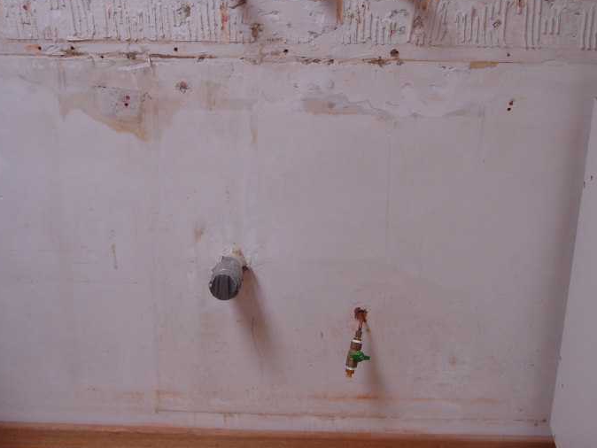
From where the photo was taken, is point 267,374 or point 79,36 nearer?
point 79,36

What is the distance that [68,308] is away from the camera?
1531mm

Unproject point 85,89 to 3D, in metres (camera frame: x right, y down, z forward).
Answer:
(-0.38, -0.24, 1.34)

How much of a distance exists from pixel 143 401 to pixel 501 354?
0.75 m

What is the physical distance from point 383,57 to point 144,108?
435mm

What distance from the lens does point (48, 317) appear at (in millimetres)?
1543

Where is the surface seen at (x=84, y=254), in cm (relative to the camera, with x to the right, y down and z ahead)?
(-42, 6, 148)

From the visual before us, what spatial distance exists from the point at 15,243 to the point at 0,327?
199 millimetres

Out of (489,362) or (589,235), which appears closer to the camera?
(589,235)

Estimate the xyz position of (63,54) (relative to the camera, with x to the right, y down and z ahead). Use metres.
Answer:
(-0.41, -0.30, 1.31)

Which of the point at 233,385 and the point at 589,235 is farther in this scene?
the point at 233,385

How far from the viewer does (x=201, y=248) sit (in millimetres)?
1463

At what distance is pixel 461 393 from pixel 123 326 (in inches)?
27.9

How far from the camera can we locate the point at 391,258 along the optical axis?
1451 millimetres

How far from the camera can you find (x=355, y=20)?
1.26 meters

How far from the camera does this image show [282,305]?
4.94 ft

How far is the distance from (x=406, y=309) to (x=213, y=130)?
517 millimetres

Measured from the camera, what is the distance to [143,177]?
4.61 ft

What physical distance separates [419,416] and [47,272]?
2.68ft

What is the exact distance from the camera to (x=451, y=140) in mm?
1342

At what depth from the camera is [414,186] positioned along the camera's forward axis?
4.54 feet
